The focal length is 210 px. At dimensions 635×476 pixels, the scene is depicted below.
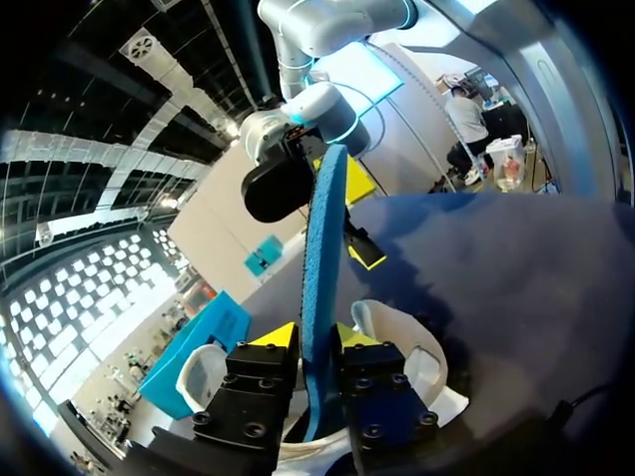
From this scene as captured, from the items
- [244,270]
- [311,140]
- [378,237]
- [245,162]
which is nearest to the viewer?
[311,140]

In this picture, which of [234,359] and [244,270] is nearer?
[234,359]

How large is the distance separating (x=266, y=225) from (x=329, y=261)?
2.210 meters

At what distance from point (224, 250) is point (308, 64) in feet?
7.413

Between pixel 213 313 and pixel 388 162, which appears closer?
pixel 213 313

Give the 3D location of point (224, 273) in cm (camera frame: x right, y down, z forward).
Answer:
(-115.3, 43.9, 240.5)

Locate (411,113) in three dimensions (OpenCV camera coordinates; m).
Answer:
(1.054, -1.402, 1.894)

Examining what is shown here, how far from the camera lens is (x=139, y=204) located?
5099 mm

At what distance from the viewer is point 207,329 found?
43.8 cm

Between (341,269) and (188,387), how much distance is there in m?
0.434

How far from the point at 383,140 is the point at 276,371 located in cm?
230.7

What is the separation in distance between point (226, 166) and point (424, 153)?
2204 millimetres

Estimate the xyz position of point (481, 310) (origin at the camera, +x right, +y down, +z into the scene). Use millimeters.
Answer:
(166, 72, 156)

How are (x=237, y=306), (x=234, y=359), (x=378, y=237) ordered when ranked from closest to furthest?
1. (x=234, y=359)
2. (x=378, y=237)
3. (x=237, y=306)

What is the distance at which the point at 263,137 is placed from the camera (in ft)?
0.874

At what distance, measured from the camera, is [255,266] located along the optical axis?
1.649 meters

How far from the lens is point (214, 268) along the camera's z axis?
2389 millimetres

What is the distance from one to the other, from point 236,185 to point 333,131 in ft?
6.633

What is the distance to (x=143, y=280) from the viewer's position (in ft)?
16.364

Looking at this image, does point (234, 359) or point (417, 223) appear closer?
point (234, 359)

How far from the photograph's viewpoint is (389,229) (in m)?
0.486

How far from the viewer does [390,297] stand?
0.289 metres

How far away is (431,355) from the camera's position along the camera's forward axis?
10.0 cm
